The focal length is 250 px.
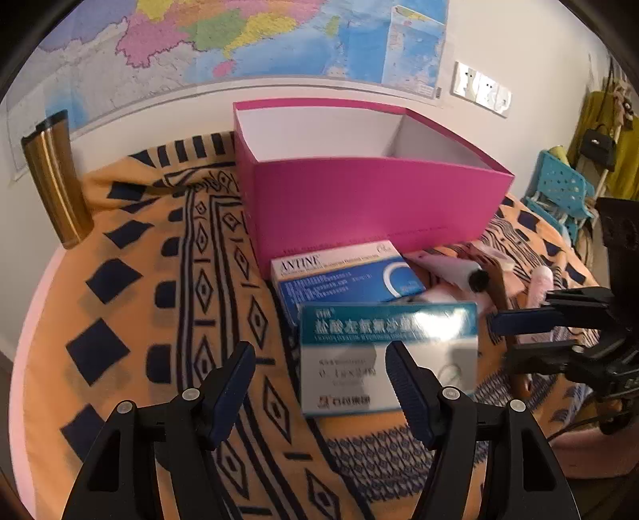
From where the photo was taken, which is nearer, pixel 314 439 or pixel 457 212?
pixel 314 439

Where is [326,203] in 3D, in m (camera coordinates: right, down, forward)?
(0.004, -0.052, 0.161)

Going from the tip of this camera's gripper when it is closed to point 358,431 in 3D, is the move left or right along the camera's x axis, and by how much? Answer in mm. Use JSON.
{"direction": "right", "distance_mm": 23}

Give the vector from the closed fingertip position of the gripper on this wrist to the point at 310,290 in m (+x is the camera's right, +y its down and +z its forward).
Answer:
(-0.006, -0.028, 0.037)

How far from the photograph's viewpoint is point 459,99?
370mm

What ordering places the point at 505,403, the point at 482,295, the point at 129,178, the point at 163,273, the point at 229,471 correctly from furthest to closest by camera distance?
1. the point at 129,178
2. the point at 163,273
3. the point at 482,295
4. the point at 505,403
5. the point at 229,471

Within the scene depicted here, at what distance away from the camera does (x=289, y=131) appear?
315mm

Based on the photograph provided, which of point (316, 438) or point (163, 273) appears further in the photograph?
point (163, 273)

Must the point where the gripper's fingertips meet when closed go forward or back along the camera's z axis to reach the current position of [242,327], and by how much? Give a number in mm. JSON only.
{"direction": "forward", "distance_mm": 40}

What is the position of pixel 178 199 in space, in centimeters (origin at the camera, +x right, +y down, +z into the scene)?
(-19.7, -11.3, 28.6)

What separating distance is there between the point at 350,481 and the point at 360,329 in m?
0.09

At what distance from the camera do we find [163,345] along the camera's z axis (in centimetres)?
15.1

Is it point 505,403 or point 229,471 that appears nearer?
point 229,471

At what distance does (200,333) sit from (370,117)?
15.29 inches

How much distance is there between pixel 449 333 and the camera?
0.14m

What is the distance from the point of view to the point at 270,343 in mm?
164

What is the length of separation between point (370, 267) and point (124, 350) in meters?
0.21

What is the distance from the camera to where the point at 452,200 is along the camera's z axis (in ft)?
0.66

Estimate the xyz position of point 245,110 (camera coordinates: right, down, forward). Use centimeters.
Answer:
(-10.3, -23.4, 26.7)

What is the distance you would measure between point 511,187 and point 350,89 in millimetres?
693

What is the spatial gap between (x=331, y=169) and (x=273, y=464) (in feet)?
0.58

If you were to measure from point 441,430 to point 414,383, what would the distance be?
0.02m

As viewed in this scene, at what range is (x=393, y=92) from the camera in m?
0.35

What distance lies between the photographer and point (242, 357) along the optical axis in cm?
9.7

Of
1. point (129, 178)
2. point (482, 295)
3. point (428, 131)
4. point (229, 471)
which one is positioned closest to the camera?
point (229, 471)

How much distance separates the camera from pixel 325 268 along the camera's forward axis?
183 mm

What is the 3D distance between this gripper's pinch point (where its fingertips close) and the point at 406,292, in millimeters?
82
